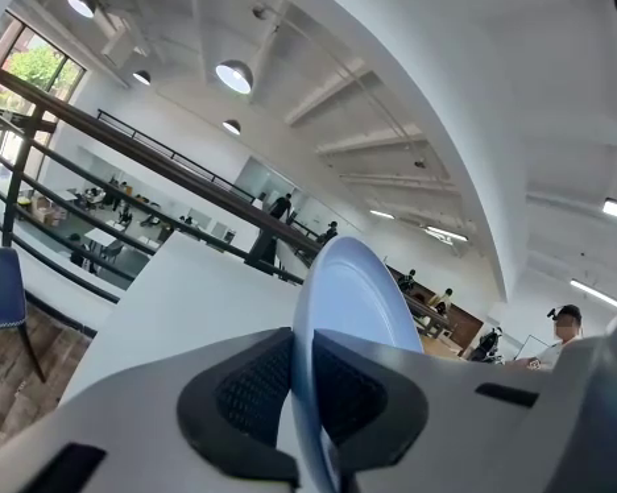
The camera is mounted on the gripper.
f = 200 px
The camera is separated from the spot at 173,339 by 30 centimetres.
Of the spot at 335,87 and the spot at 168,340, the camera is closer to the spot at 168,340.
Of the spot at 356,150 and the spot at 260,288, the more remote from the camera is the spot at 356,150.
